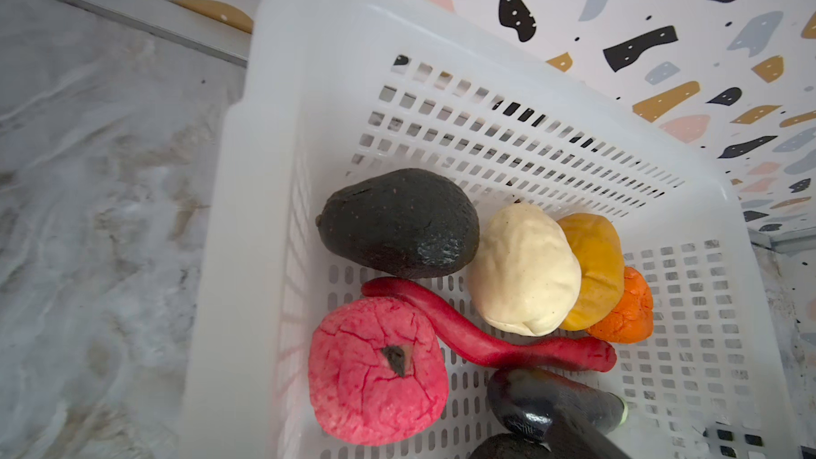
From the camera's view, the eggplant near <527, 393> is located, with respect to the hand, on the right.
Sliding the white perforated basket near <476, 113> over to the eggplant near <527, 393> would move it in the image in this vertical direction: down.
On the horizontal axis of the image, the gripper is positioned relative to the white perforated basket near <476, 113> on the left.
